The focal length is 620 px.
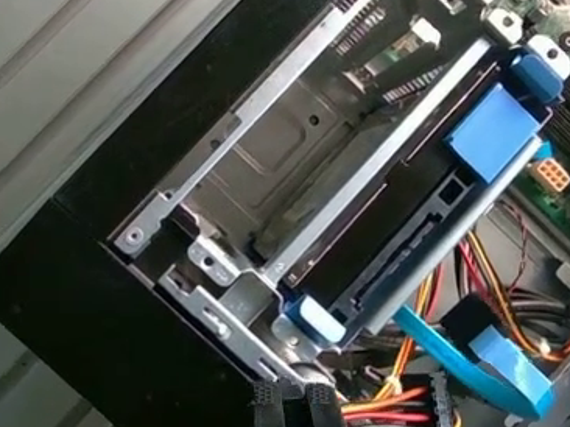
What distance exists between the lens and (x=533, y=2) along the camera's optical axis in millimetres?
353

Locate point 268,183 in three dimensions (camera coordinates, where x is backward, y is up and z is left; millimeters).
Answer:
(-352, 18, 10)

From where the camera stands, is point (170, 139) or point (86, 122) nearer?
point (170, 139)

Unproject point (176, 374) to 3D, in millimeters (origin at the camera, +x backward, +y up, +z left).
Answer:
(-176, -45, 31)

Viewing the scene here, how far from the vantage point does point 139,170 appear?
172mm

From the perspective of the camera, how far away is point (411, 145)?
204 millimetres

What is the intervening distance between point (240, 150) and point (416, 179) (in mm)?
162

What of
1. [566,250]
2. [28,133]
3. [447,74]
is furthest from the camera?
[566,250]

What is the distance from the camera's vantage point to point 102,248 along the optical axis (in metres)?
0.17

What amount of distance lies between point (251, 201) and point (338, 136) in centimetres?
6.3

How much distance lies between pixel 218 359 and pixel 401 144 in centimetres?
9.0

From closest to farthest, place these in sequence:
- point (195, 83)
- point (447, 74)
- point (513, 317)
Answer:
point (195, 83)
point (447, 74)
point (513, 317)

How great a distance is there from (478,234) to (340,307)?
7.45 inches

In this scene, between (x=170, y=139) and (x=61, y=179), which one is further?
(x=61, y=179)

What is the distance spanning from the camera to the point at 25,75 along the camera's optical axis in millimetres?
336

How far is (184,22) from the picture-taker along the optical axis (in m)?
0.35

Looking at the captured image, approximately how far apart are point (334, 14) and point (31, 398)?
279 mm

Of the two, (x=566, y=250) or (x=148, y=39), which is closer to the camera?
(x=148, y=39)

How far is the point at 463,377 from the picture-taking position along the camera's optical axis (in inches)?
9.57

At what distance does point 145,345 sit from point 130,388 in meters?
0.01

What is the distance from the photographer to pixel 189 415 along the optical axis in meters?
0.18

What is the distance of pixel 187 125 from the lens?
17.4 cm

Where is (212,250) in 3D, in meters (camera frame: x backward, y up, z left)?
(-0.193, -0.011, 0.023)
